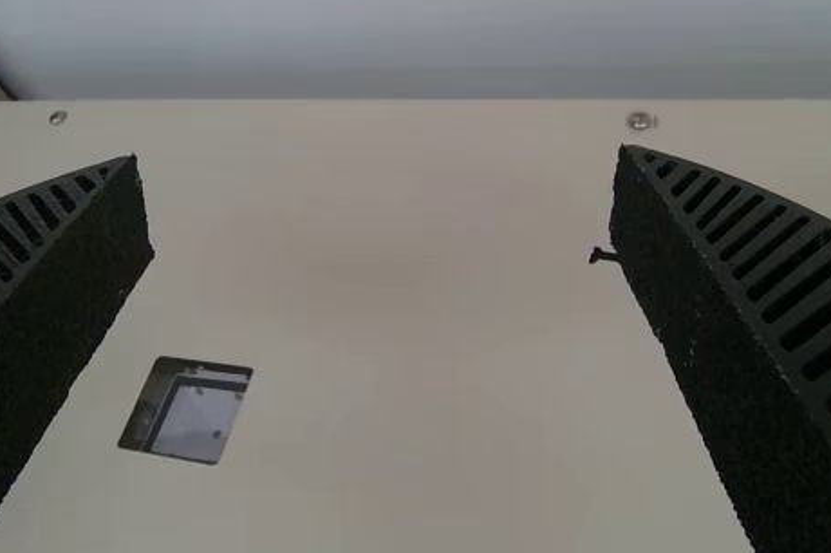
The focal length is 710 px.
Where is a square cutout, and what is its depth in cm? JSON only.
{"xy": [188, 405], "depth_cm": 37.5}
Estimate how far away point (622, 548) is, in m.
0.29
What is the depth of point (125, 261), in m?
0.11
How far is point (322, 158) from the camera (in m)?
0.47
